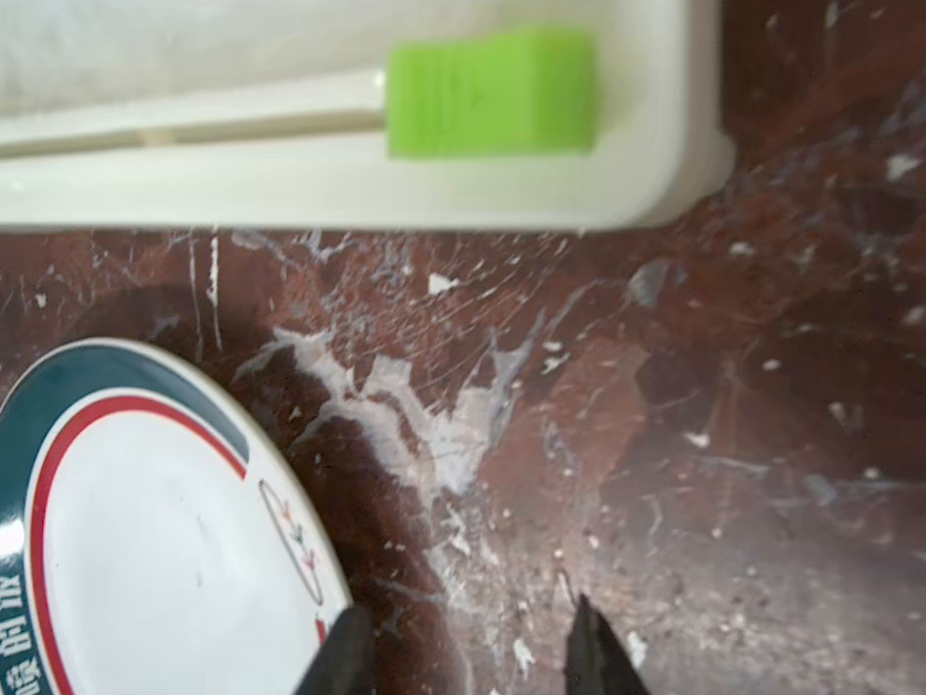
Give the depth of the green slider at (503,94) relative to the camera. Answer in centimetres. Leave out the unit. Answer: 6
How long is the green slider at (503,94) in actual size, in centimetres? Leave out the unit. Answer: 2
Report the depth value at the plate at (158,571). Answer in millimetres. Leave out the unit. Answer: 222
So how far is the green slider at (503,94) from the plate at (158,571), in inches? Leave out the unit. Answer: 9
